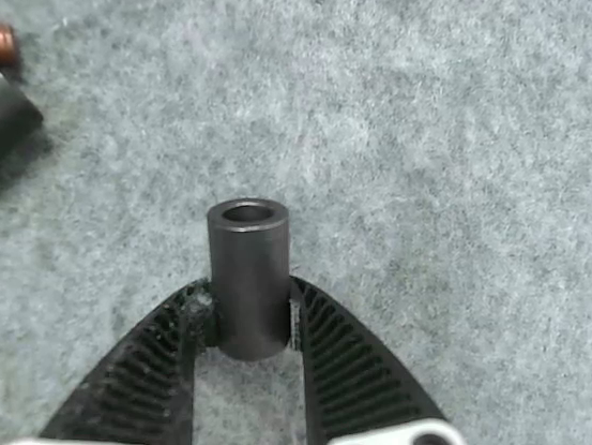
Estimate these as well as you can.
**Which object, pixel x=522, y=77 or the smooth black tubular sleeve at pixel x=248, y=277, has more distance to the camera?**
pixel x=522, y=77

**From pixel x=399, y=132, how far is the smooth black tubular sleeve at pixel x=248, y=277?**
0.075 m

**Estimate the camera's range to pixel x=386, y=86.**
0.153 m

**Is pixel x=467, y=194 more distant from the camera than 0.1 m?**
yes

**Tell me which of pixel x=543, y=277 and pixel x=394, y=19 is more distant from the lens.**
pixel x=543, y=277

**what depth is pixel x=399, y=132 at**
0.155 m

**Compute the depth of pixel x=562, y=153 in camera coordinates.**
0.183 m

